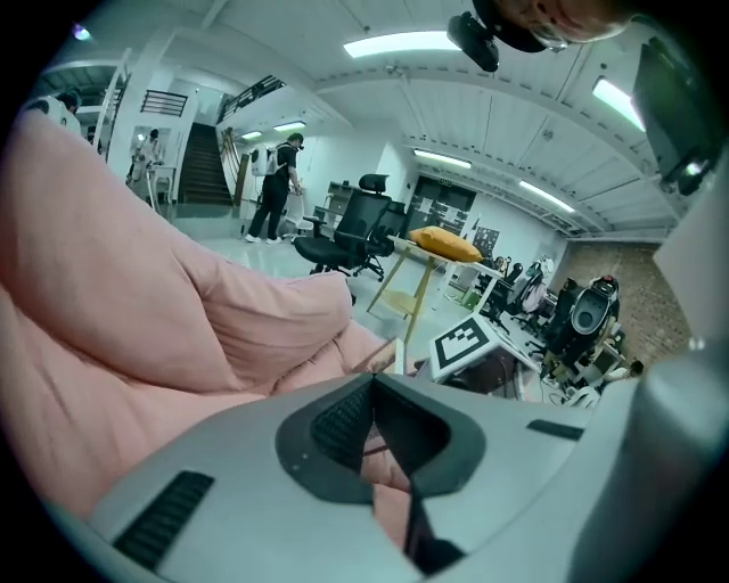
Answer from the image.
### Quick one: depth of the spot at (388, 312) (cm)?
approximately 166.2cm

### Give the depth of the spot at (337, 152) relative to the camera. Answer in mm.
approximately 3114mm

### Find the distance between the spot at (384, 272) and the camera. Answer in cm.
approximately 276.4cm

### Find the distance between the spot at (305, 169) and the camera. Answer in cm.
approximately 353.5cm

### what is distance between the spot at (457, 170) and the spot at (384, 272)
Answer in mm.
approximately 3247mm

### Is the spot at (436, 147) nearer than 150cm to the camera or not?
no

